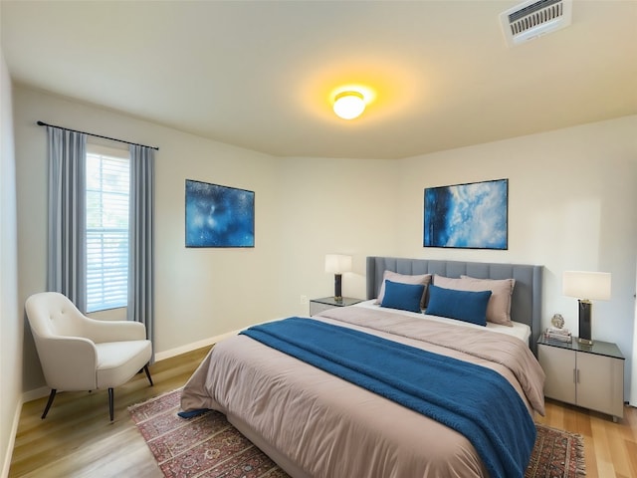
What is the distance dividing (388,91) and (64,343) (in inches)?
121

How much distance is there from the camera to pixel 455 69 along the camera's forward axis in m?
2.06

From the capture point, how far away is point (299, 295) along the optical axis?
15.3ft

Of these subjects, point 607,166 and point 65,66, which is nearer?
point 65,66

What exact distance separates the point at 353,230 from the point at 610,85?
2.93m

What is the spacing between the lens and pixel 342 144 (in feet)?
12.7

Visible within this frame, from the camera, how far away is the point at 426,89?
2.35m

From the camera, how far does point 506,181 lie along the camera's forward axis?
11.1ft

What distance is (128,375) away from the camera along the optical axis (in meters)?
2.43

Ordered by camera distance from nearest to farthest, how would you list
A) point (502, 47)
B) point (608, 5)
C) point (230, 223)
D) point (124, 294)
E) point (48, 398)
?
point (608, 5) → point (502, 47) → point (48, 398) → point (124, 294) → point (230, 223)

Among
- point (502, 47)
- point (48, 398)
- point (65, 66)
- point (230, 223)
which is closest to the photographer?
point (502, 47)

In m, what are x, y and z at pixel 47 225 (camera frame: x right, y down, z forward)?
(-2.35, -0.12, 2.62)

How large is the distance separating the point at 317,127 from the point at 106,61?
6.18 ft

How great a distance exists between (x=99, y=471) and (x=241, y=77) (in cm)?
272

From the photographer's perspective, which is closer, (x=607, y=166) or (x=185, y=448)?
(x=185, y=448)

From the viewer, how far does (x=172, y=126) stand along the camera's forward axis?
3.39 meters

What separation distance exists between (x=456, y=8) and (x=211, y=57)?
1473mm

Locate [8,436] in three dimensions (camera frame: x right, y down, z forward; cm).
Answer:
(-192, 123, 188)

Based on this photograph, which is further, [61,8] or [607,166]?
[607,166]

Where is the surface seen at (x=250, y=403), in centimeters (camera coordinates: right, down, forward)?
(-43, 105, 192)

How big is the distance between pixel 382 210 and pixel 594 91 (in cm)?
247

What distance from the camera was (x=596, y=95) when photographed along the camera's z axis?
2.36 m

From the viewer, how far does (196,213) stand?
12.2ft
